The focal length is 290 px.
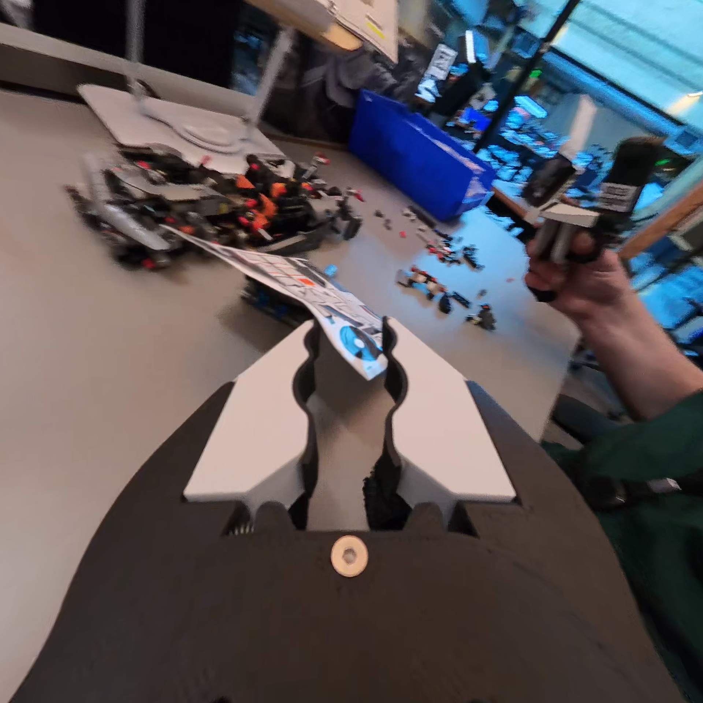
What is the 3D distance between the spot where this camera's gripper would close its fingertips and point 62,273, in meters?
0.202

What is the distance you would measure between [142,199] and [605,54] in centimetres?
743.6

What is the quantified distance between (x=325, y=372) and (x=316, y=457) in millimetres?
164

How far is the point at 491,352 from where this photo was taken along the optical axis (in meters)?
0.370

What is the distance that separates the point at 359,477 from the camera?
0.650ft

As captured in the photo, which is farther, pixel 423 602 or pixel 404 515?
pixel 404 515

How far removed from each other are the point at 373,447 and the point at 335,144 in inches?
25.90

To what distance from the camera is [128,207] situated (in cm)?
22.1

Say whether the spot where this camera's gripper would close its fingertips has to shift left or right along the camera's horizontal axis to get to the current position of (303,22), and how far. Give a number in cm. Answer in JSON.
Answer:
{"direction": "left", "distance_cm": 5.2}

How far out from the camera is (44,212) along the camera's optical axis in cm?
22.0

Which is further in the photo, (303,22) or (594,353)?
(594,353)

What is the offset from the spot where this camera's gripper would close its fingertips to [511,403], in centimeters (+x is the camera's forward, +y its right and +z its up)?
(17.1, 17.5, -7.3)

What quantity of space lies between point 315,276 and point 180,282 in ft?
0.361

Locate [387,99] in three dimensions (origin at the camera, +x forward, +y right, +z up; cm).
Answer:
(64.1, 7.8, 54.8)

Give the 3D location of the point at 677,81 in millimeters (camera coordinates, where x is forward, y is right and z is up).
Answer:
(4299, 4752, 3931)

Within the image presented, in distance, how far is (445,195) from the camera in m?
0.571

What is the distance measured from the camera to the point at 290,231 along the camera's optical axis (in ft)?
1.079

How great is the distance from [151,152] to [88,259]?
9.7 cm

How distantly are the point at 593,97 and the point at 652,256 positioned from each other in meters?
3.374

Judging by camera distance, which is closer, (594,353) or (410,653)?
(410,653)

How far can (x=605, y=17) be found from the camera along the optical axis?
4405mm

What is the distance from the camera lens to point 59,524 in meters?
0.128

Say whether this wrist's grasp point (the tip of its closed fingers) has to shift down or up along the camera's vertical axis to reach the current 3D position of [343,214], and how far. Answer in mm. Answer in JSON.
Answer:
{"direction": "up", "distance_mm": 161}

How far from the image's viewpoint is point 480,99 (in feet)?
10.224

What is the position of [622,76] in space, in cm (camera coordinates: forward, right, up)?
(455.6, 418.9, 425.1)

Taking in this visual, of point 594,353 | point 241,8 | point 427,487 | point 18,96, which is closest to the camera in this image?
point 427,487

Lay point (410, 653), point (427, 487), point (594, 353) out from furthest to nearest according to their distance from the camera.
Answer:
point (594, 353) → point (427, 487) → point (410, 653)
